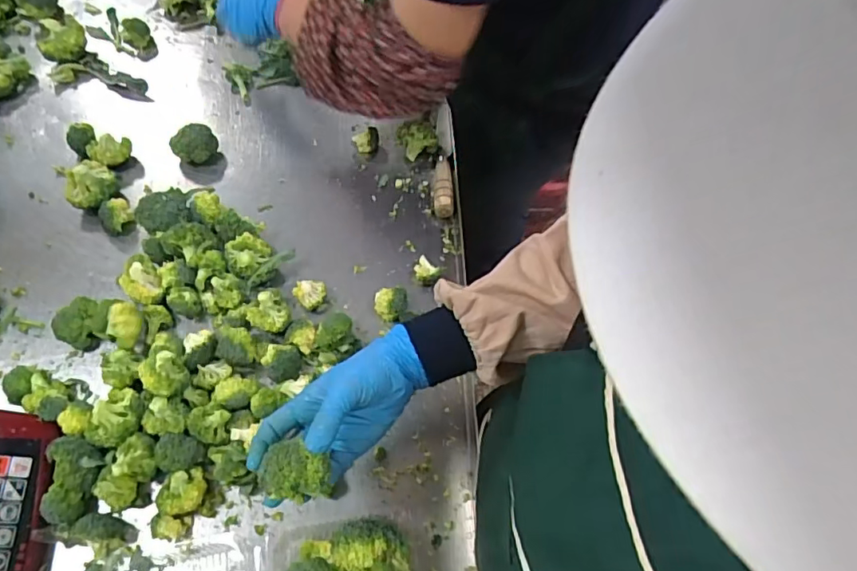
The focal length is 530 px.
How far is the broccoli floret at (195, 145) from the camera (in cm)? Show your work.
Edges: (169, 145), (219, 145)
True size ≈ 7.2 cm
Apparent size = 219 - 169 = 50 px
Distance from the camera = focal length · true size / apparent size = 530 · 7.2 / 50 = 76.3 cm
